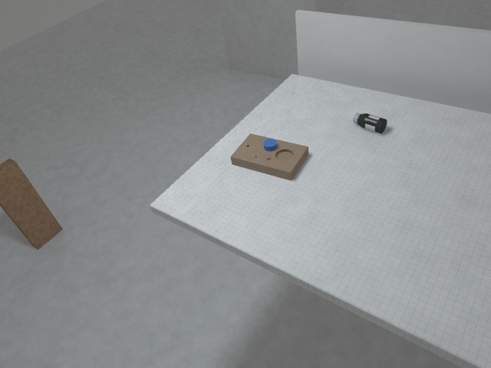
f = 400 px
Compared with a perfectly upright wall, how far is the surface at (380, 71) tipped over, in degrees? 0°.
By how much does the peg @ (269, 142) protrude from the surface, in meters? 0.016 metres.
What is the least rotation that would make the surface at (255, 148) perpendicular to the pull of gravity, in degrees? 0°.
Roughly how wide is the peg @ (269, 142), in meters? 0.037 metres.
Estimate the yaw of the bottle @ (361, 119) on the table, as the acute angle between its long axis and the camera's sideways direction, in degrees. 41°.
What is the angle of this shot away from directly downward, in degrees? 47°.
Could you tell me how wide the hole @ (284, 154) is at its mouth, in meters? 0.049 metres.
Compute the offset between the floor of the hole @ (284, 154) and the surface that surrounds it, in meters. 0.009 metres.
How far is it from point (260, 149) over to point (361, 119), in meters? 0.305 metres.
